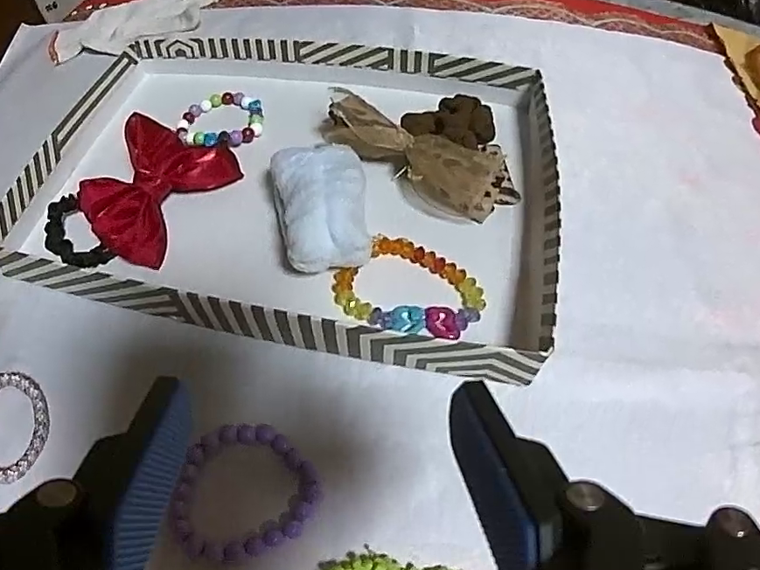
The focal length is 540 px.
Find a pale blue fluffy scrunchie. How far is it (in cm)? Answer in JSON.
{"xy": [323, 212], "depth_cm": 26.9}
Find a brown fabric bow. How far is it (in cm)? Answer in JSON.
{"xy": [428, 164], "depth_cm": 30.2}
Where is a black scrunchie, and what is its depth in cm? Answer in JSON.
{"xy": [69, 234], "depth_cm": 32.9}
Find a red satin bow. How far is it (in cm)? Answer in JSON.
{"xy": [148, 199], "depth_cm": 31.6}
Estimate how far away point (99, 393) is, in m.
0.26
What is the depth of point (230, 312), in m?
0.25
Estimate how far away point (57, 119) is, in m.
0.42
